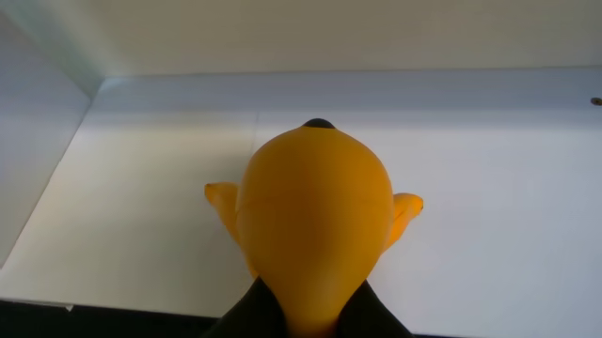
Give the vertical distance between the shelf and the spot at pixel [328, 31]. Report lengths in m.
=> Its height is 0.041 meters.
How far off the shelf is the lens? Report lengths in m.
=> The camera is at 0.190 meters.
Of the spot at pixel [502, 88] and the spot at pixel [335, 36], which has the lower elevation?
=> It's the spot at pixel [502, 88].
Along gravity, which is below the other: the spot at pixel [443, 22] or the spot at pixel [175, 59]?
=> The spot at pixel [175, 59] is lower.
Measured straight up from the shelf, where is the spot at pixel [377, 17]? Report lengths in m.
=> Its height is 0.051 meters.
